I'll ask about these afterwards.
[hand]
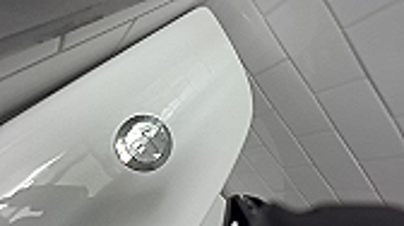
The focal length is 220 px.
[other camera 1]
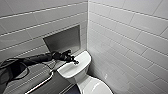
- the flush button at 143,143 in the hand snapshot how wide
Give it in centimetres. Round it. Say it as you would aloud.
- six centimetres
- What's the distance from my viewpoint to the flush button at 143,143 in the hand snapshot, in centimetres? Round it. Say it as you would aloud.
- twenty-two centimetres
